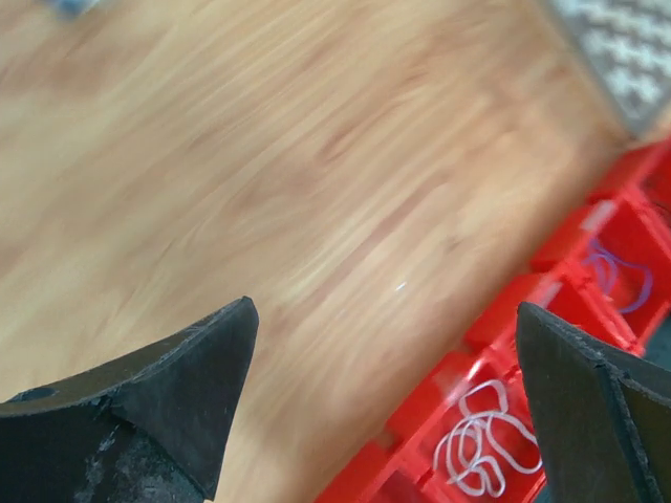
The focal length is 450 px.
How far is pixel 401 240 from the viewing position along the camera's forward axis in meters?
0.47

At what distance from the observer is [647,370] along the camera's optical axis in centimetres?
8.6

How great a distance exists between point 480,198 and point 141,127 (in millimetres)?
345

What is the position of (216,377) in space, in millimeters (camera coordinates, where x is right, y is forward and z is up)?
(-30, 119, -32)

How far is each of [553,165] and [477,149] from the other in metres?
0.11

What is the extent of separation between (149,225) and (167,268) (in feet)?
0.13

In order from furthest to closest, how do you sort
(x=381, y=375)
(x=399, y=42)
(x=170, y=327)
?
1. (x=399, y=42)
2. (x=381, y=375)
3. (x=170, y=327)

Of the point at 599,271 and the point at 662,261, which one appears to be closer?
the point at 662,261

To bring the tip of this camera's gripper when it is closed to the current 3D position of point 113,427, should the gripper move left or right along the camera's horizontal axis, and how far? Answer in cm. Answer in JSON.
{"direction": "left", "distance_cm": 5.1}

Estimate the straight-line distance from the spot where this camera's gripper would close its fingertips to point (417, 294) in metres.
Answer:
0.33

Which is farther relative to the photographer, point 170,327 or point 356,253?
point 356,253

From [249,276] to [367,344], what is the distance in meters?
0.13

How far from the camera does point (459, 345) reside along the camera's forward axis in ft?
1.55

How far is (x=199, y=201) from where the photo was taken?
424mm

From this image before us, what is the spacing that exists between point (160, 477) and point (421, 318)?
39.6cm

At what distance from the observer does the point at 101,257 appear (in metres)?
0.40

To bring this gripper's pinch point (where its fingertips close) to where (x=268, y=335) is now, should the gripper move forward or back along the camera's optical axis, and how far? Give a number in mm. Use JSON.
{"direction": "forward", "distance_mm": 280}

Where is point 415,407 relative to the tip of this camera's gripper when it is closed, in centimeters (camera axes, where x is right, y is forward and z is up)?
(6.0, 26.9, -12.7)

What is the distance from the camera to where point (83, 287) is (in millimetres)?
396

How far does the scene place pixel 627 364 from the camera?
0.09 meters

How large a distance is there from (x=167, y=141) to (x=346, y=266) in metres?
0.20

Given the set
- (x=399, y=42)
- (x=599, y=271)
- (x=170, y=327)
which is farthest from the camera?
(x=599, y=271)

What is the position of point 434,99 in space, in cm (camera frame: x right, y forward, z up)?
(11.0, 49.1, 16.8)

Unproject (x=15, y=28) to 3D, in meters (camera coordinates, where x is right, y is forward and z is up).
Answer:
(-0.258, 0.400, 0.181)

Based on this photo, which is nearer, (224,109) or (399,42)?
(224,109)

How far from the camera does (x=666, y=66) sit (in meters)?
0.56

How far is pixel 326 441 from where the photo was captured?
433mm
